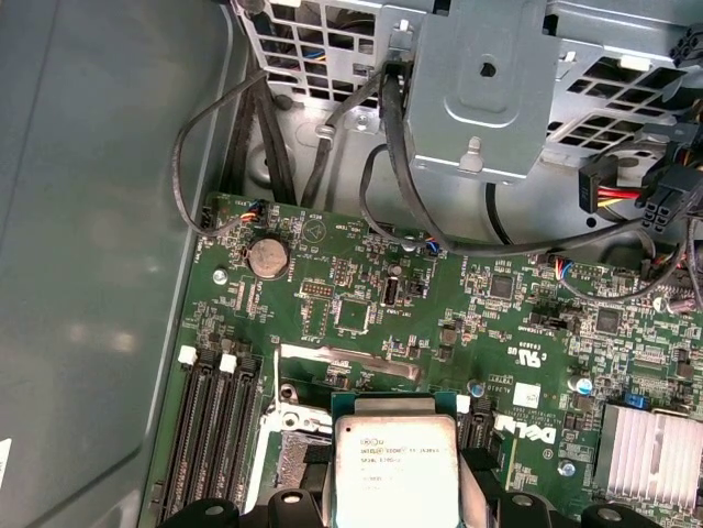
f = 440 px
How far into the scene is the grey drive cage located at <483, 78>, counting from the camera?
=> 15.0 cm or so.
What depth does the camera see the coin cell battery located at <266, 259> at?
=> Somewhere near 22.3 cm.
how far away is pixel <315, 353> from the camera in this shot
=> It's roughly 22.6 cm from the lens.
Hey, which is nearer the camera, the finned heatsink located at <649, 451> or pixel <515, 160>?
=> I'd say pixel <515, 160>.
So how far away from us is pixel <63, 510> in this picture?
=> Maybe 15.7 cm.
